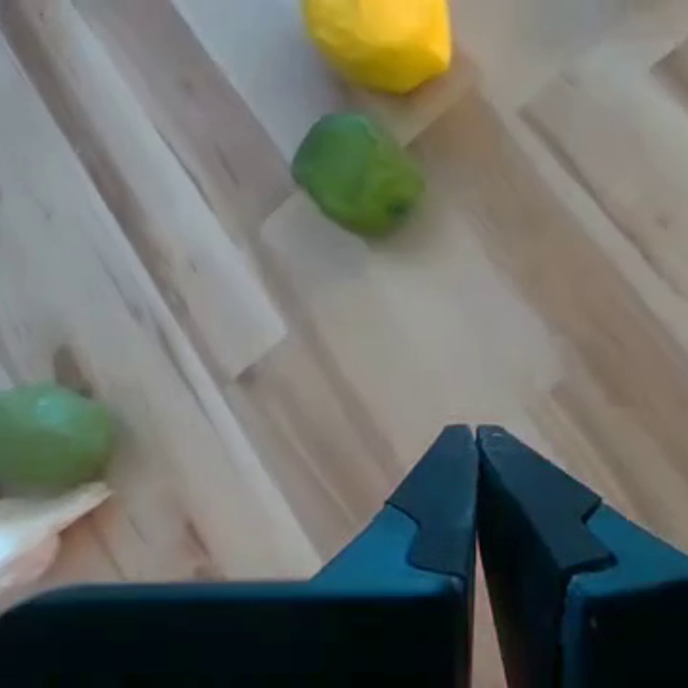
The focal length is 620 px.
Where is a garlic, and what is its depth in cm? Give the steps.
Position in the image: (6, 537)
Endpoints: (18, 499), (45, 568)
Size in the image = √((45 − 18)² + (568 − 499)²) = 74 px
Real size ≈ 3.4 cm
Depth = focal length × real size / size in the image = 620 × 3.4 / 74 = 28.5 cm
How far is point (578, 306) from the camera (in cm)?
23.7
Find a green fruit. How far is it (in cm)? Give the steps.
Position in the image: (356, 171)
Endpoints: (312, 129), (402, 220)
Size in the image = √((402 − 312)² + (220 − 129)²) = 128 px
Real size ≈ 4.9 cm
Depth = focal length × real size / size in the image = 620 × 4.9 / 128 = 23.7 cm
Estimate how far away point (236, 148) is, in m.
0.288
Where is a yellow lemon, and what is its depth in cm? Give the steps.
Position in the image: (381, 39)
Endpoints: (318, 46), (450, 46)
Size in the image = 450 − 318 = 132 px
Real size ≈ 5.2 cm
Depth = focal length × real size / size in the image = 620 × 5.2 / 132 = 24.4 cm
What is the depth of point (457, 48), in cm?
26.1
